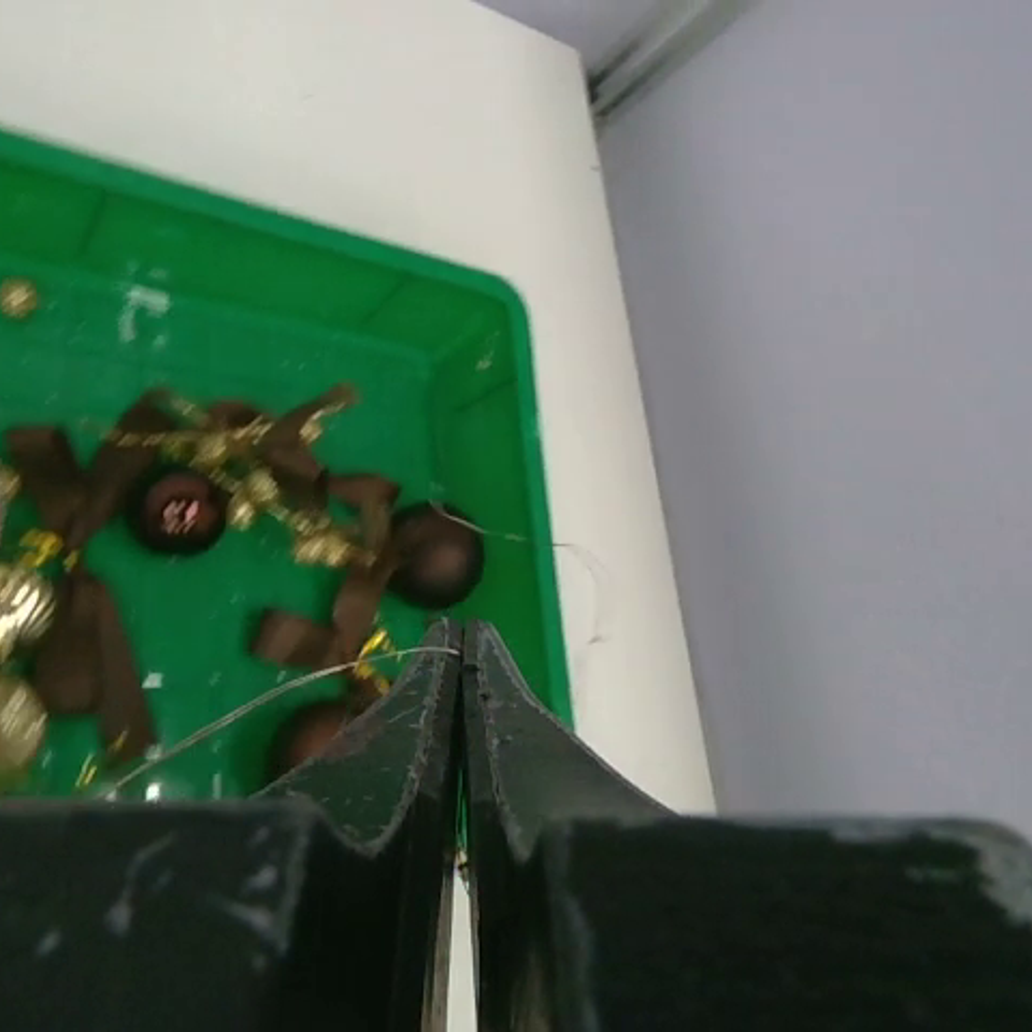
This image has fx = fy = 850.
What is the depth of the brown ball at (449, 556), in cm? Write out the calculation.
Actual size: about 3.7 cm
Opposite edges: (399, 555), (483, 558)
Size in pixels = sqrt((483 - 399)^2 + (558 - 555)^2) = 84 px
Distance = focal length * actual size / size in pixels = 850 * 3.7 / 84 = 37.4 cm
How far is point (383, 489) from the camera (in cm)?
36.5
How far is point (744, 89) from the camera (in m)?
0.54
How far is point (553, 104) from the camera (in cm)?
55.0
